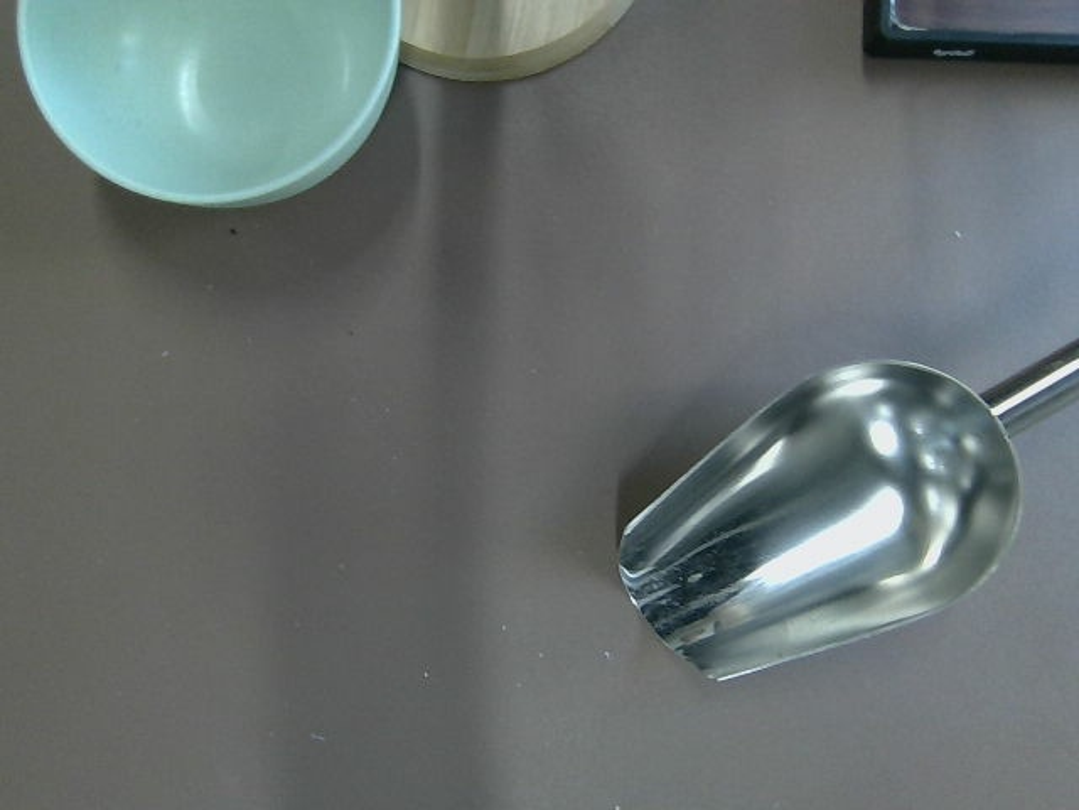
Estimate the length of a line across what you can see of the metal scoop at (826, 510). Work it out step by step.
Actual size ≈ 14.9 cm
Edges: (624, 583), (1010, 445)
Apparent size = √((1010 − 624)² + (583 − 445)²) = 410 px
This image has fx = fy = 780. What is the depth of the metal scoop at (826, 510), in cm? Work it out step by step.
Distance from the camera = focal length × actual size ÷ apparent size = 780 × 14.9 ÷ 410 = 28.3 cm
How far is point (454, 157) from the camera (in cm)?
32.5
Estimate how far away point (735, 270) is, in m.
0.32
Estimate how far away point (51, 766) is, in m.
0.32
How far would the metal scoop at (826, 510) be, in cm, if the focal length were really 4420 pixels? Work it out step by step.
Distance from the camera = focal length × actual size ÷ apparent size = 4420 × 14.9 ÷ 410 = 160.6 cm
